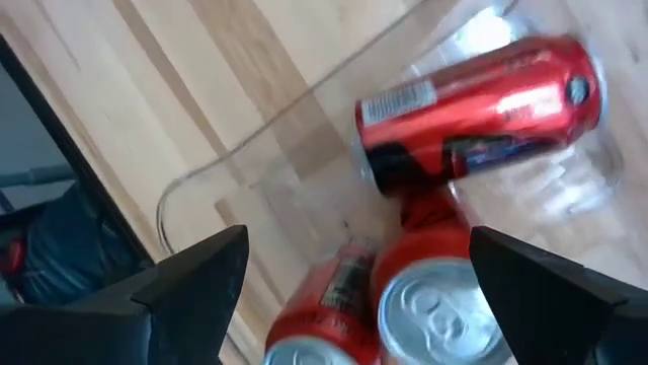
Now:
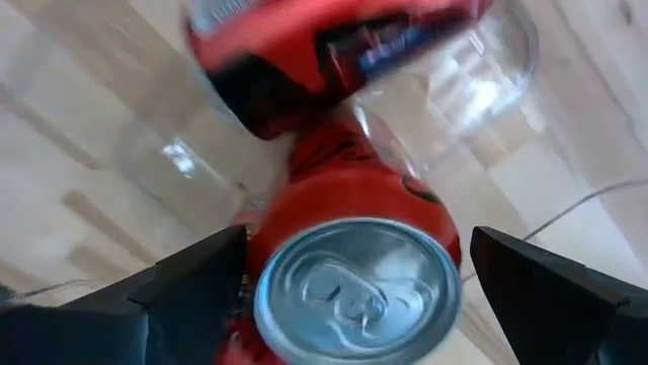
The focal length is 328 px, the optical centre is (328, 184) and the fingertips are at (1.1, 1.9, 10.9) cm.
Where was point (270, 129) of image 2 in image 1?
[393, 191]
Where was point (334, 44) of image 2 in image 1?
[455, 147]
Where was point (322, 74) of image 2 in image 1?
[441, 164]
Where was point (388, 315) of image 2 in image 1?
[465, 339]
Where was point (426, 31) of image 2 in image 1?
[523, 149]
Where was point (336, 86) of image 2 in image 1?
[448, 173]
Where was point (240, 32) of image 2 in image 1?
[393, 129]
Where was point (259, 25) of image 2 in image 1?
[407, 127]
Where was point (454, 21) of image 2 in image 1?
[545, 148]
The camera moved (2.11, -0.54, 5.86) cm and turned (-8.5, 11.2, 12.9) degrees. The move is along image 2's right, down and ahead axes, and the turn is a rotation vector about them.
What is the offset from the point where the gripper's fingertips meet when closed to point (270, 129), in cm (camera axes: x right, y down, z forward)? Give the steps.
In image 1: (393, 191)
Lens distortion: small
Without the rotation = (393, 191) rotated by (8.5, -11.2, -12.9) degrees = (323, 135)
Parallax in x = 323 - 270 = 53 px
Pixels from centre = 323 - 328 = -5 px
Depth = (focal length * move right - pixels from centre * move ahead) / parallax = (328 * 2.11 - (-5) * 5.86) / 53 = (692.08 - (-29.3)) / 53 = 721.38 / 53 = 13.6 cm
Right of the camera = (x - centre x) * depth / focal length = (270 - 328) * 13.6 / 328 = -2.4 cm
Down from the camera = (y - centre y) * depth / focal length = (129 - 184) * 13.6 / 328 = -2.3 cm
From the fingertips = (right, down, depth) - fingertips = (-2.4, -2.3, 13.6) - (1.1, 1.9, 10.9) = (-3.5, -4.2, 2.7) cm
Is that point where the fingertips would close? no
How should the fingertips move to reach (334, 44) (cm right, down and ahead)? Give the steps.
In image 1: (455, 147)
Lens distortion: small
Without the rotation = (455, 147) rotated by (8.5, -11.2, -12.9) degrees = (373, 80)
Parallax in x = 373 - 334 = 39 px
Pixels from centre = 373 - 328 = 45 px
Depth = (focal length * move right - pixels from centre * move ahead) / parallax = (328 * 2.11 - 45 * 5.86) / 39 = (692.08 - 263.7) / 39 = 428.38 / 39 = 11.0 cm
Right of the camera = (x - centre x) * depth / focal length = (334 - 328) * 11.0 / 328 = 0.2 cm
Down from the camera = (y - centre y) * depth / focal length = (44 - 184) * 11.0 / 328 = -4.7 cm
From the fingertips = (right, down, depth) - fingertips = (0.2, -4.7, 11.0) - (1.1, 1.9, 10.9) = (-0.9, -6.6, 0.1) cm
Is that point where the fingertips would close? no
